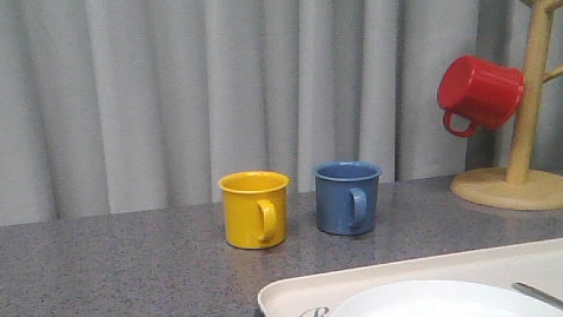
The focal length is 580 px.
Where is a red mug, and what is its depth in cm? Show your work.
Pixel: (479, 90)
Edges: (438, 88), (514, 110)
Size in the image = sqrt((514 - 438)^2 + (110 - 88)^2) = 79 px
Actual size: about 9.6 cm
Depth = focal length * actual size / size in the image = 580 * 9.6 / 79 = 70.5 cm
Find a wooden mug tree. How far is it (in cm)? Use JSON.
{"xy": [514, 186], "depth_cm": 76.0}
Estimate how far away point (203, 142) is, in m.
0.784
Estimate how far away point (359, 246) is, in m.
0.628
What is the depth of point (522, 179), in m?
0.763
